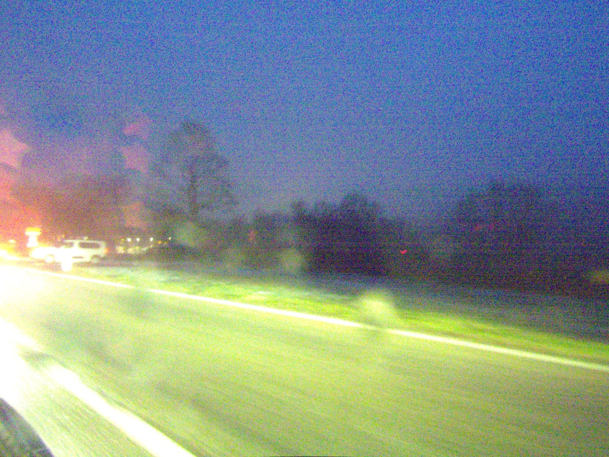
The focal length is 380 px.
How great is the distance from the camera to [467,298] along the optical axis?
36.8ft

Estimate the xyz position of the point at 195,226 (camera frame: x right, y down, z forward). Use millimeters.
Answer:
(-13786, -224, 48176)

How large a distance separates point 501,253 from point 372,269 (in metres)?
7.26

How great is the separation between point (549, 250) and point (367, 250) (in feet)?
41.1

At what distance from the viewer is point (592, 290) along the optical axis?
1392 centimetres

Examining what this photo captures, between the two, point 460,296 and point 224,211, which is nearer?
point 460,296

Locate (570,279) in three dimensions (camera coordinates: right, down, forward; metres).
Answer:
(10.12, 1.89, 14.27)

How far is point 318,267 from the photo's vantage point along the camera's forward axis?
2610cm

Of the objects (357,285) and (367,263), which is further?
(367,263)

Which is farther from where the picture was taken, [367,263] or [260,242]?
[260,242]

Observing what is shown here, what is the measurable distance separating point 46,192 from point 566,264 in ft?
159

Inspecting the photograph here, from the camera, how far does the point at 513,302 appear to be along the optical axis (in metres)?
11.0

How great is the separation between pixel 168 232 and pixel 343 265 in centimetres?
2726

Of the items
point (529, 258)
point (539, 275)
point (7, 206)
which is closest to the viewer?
point (539, 275)

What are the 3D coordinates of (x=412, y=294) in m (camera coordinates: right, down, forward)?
(3.35, 1.98, 11.67)

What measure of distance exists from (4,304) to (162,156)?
4494cm

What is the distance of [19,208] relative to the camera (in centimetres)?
4446

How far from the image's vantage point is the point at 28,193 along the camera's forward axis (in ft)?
158

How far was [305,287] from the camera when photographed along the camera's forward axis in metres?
13.4

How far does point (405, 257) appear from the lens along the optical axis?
77.6 ft

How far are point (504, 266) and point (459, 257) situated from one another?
218cm

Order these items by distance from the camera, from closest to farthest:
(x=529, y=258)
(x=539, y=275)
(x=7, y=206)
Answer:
(x=539, y=275)
(x=529, y=258)
(x=7, y=206)

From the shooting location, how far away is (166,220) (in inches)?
1735
